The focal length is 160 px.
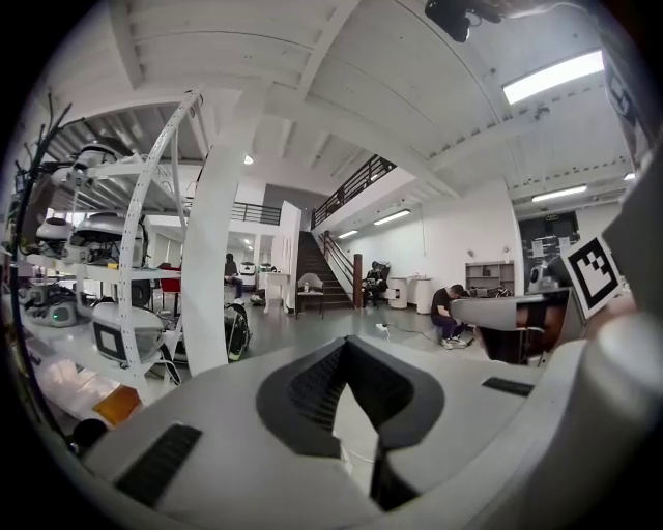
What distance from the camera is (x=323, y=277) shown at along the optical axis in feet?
13.086

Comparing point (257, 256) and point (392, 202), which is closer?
point (392, 202)

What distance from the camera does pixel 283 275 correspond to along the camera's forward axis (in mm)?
2680

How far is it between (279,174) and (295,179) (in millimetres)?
719

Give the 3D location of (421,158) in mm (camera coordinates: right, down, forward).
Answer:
(1120, -1434, 1817)

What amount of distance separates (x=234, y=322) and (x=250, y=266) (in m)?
4.261

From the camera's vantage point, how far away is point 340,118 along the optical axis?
1248 millimetres

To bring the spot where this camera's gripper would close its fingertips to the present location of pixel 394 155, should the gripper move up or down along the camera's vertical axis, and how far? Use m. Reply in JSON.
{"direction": "up", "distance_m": 1.359}

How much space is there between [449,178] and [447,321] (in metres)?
2.316

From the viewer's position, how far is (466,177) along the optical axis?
2.094m

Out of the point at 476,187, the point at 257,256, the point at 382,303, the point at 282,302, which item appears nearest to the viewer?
the point at 476,187

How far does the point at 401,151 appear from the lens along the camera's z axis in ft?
5.392

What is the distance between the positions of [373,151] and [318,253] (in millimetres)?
3645

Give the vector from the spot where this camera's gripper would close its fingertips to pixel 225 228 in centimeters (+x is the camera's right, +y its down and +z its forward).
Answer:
(-78.1, -27.2, 78.2)

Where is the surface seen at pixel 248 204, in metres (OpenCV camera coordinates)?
(-3.514, -2.142, 5.201)

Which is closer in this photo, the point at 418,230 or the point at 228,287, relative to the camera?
the point at 228,287

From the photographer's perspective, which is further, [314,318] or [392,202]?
[392,202]

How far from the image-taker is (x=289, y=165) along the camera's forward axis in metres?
5.756

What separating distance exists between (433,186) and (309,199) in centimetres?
522.6

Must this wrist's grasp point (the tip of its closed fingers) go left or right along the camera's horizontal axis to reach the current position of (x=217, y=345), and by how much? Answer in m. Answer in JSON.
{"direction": "left", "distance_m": 0.788}

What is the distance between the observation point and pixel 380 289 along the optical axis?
12.402 feet

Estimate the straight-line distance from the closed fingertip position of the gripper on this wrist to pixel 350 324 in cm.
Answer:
227.7

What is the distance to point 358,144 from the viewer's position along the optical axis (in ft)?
5.009

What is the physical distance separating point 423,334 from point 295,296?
2058 millimetres

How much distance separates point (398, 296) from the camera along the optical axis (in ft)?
10.860

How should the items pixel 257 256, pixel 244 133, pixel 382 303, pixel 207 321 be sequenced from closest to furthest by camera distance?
pixel 207 321, pixel 244 133, pixel 382 303, pixel 257 256

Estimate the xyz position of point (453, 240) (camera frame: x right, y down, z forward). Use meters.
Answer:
(2.169, -0.392, 2.632)
